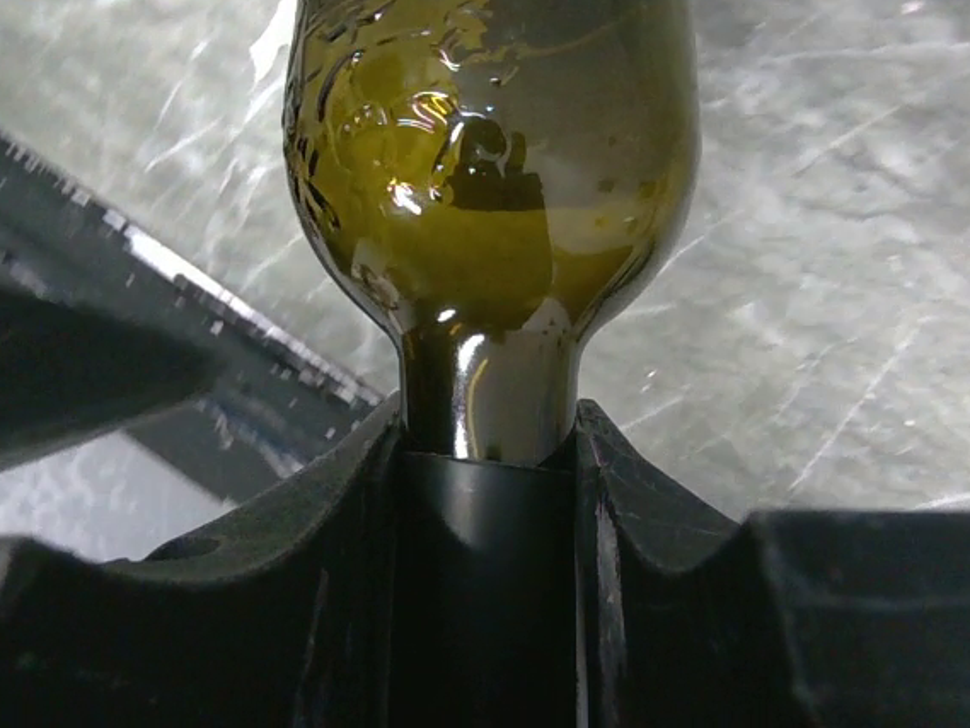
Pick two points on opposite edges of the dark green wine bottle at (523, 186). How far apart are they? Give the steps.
Physical size ≈ 6.3 cm
Endpoints: (292, 186), (691, 186)
Apparent size = 691 - 292 = 399 px
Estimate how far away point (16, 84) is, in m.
0.36
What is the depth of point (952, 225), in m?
0.26
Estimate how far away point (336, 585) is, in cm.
8.4
